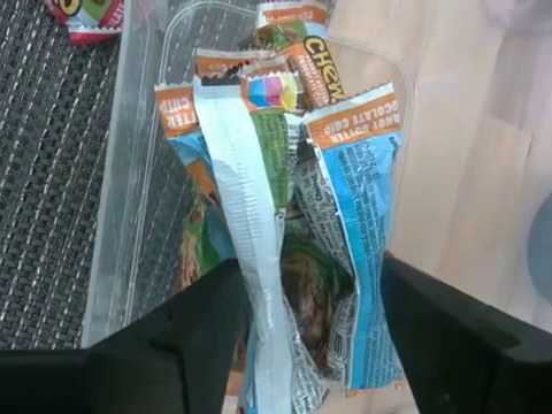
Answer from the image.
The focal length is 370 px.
The camera depth at the spot at pixel (298,354) is 12 cm.
Between the spot at pixel (154,104) and the white-backed wrapper at (251,240), the object deeper in the scene is the spot at pixel (154,104).
The camera's distance to the spot at pixel (9,375) comes out to 4 cm.
Relative to the camera, the spot at pixel (166,125) sits at a depth of 10 cm.
Of the spot at pixel (112,174) and the spot at pixel (473,192), the more distant from the viewpoint is the spot at pixel (473,192).
In this image, the depth of the spot at pixel (383,322) is roughly 13 cm.
distance from the white-backed wrapper at (251,240) to the spot at pixel (166,125) is roughly 4 cm
